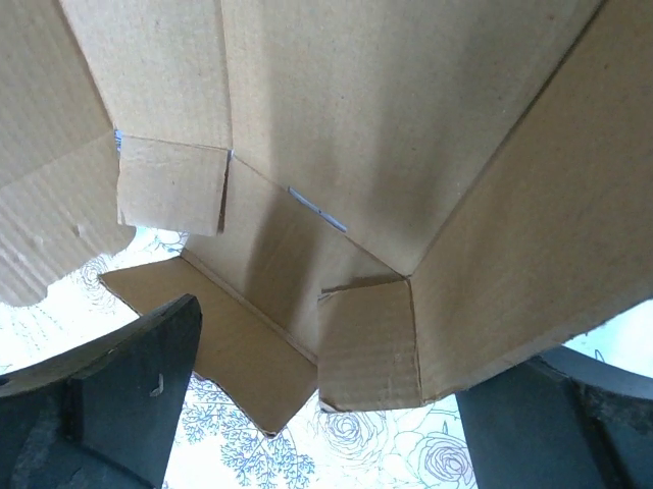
Identify the one closer to the camera: the spot at pixel x=608, y=390 or the spot at pixel x=507, y=412.
That would be the spot at pixel x=608, y=390.
What is the depth value of the spot at pixel x=342, y=454 (inches)?
About 7.5 inches.
In terms of distance to the camera, which is greater: the spot at pixel x=243, y=216 or the spot at pixel x=138, y=361?
The spot at pixel x=243, y=216 is further.
what is distance of the spot at pixel x=116, y=315 to the camera
Give it in inches.
I'd say 8.8 inches.
Distance of the spot at pixel x=272, y=450 from the lens (inches)?
7.9 inches.
